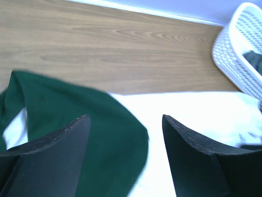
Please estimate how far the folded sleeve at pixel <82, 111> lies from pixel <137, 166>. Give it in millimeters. Approx. 135 millimeters.
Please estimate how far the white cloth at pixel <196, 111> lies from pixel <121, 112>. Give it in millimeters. Approx. 206 millimeters.
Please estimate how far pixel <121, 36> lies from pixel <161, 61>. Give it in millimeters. Approx. 116 millimeters.
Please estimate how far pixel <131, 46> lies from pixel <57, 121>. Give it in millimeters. Approx. 234 millimeters.
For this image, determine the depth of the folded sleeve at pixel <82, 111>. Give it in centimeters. Approx. 28.3 centimeters.
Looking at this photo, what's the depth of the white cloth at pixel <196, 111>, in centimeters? Approx. 39.9 centimeters.
